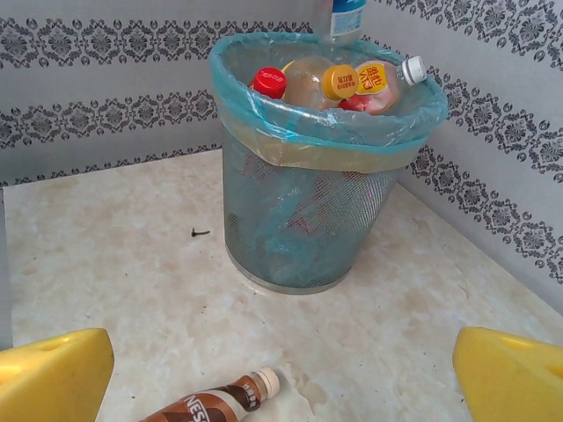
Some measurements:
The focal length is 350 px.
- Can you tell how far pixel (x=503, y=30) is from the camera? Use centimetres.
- 52.0 centimetres from the camera.
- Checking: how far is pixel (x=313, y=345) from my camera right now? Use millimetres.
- 442 millimetres.
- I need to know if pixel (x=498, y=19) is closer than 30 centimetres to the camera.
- No.
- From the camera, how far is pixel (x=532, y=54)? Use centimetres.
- Looks like 49.8 centimetres.
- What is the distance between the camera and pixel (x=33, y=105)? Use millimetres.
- Looks like 575 millimetres.
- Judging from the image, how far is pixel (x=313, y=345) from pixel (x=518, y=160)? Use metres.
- Straight line: 0.437 metres.
